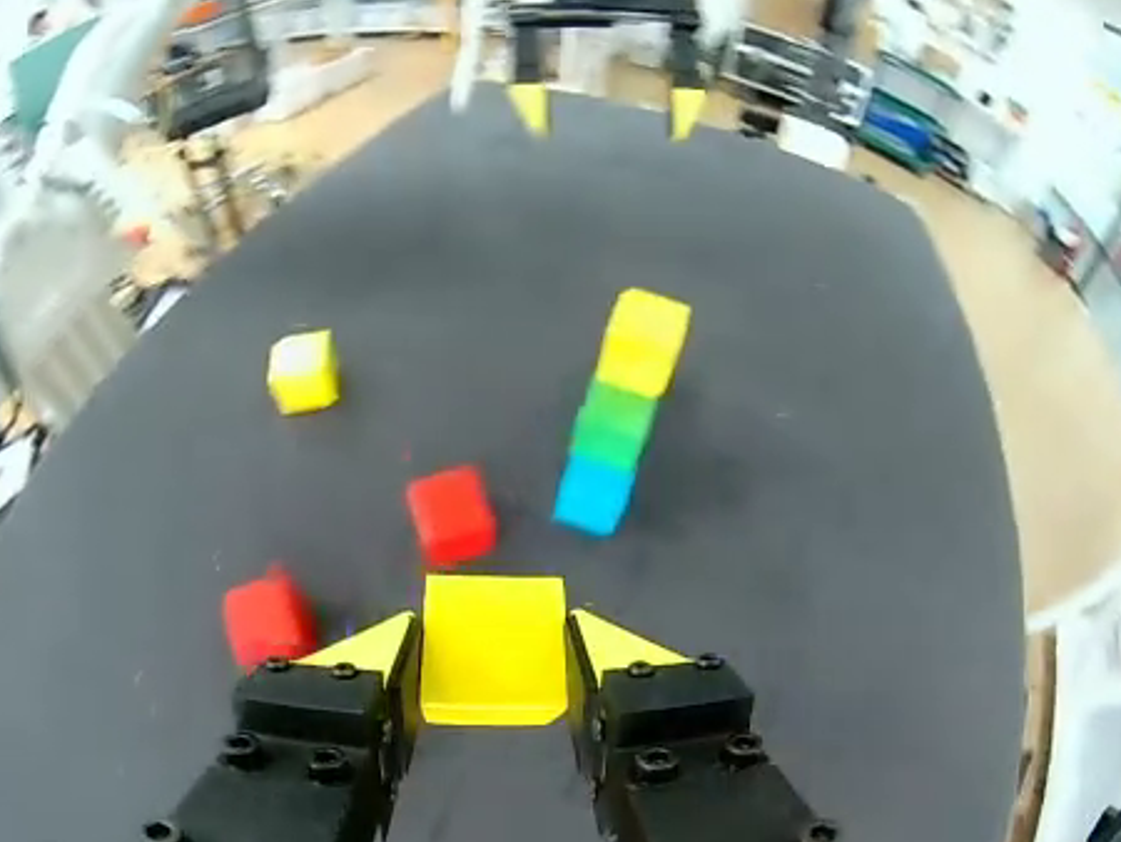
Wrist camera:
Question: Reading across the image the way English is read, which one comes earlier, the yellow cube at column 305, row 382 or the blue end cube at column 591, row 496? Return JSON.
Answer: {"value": "the yellow cube"}

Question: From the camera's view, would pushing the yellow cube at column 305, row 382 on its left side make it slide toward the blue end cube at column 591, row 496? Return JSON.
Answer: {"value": "yes"}

